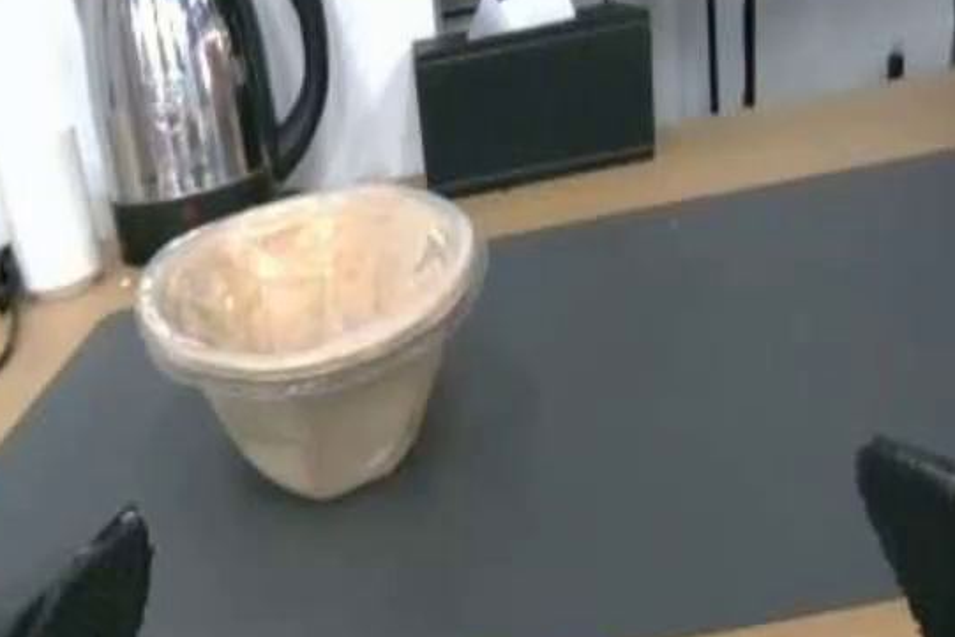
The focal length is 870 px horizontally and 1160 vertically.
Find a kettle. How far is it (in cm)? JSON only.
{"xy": [200, 150], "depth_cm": 70.2}
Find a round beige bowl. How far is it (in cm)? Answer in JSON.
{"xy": [306, 309], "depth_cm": 45.3}
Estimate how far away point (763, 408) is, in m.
0.351
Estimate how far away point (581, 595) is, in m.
0.278
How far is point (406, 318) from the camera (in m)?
0.304
